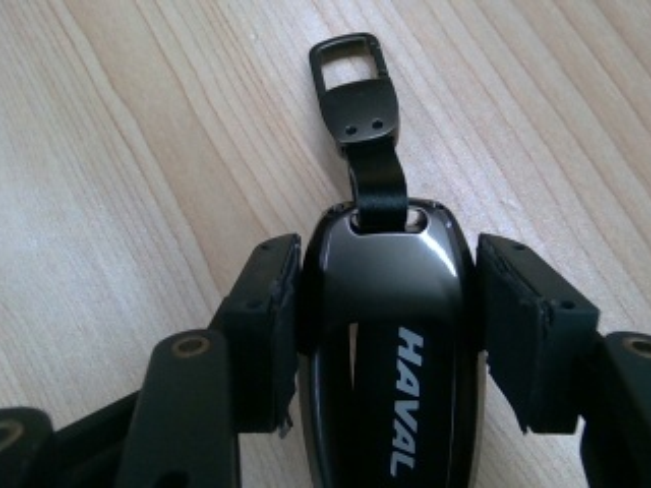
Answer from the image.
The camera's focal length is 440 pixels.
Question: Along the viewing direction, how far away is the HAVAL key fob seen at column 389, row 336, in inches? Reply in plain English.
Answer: The range from the camera to the HAVAL key fob seen at column 389, row 336 is 3 in.

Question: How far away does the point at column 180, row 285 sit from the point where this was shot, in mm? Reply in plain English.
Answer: The point at column 180, row 285 lies at roughly 131 mm from the camera.

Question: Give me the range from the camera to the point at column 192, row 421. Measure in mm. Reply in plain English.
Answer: The point at column 192, row 421 sits 55 mm from the camera.

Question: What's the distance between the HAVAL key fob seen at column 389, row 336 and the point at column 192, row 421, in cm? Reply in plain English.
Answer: The real-world distance between the HAVAL key fob seen at column 389, row 336 and the point at column 192, row 421 is approximately 4 cm.

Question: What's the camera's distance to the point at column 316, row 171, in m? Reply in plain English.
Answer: The depth of the point at column 316, row 171 is 0.13 m.

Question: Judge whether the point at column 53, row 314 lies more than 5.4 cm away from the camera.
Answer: yes

